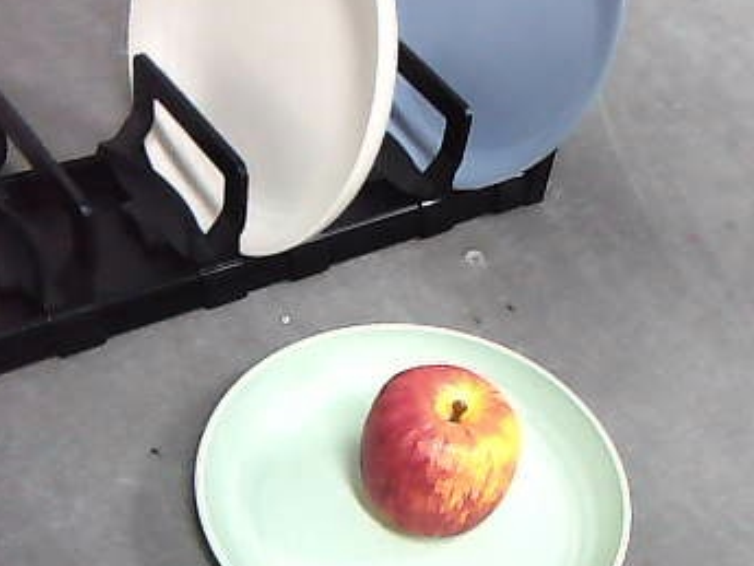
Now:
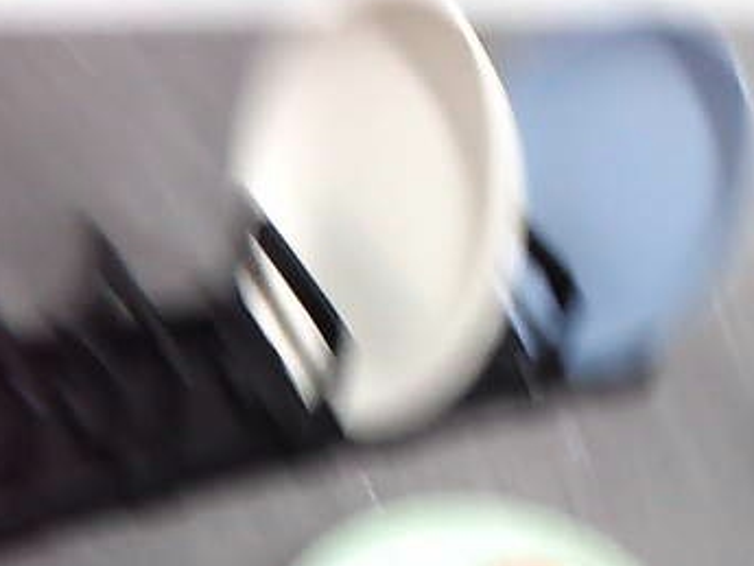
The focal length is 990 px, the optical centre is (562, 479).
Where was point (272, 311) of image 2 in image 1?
[168, 157]
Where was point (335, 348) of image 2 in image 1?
[231, 180]
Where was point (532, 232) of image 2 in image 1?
[412, 57]
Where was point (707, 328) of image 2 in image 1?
[597, 147]
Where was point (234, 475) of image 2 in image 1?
[153, 312]
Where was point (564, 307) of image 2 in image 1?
[451, 128]
